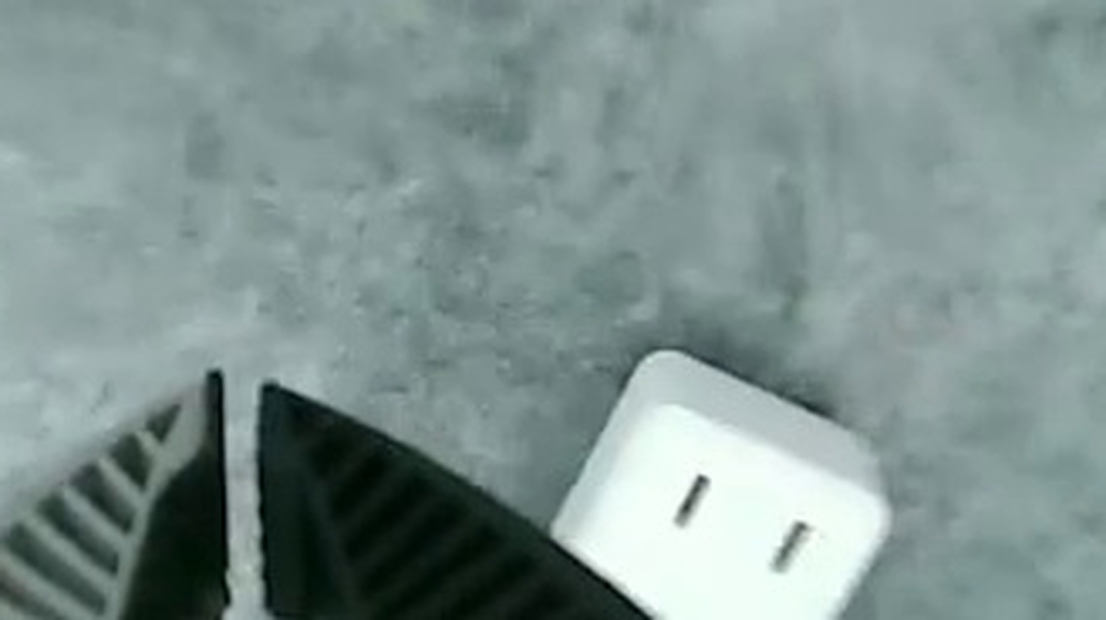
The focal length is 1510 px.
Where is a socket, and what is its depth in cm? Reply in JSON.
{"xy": [726, 517], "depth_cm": 16.6}
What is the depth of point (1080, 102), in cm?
16.5
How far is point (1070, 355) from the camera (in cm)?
17.6
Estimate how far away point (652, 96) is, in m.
0.170
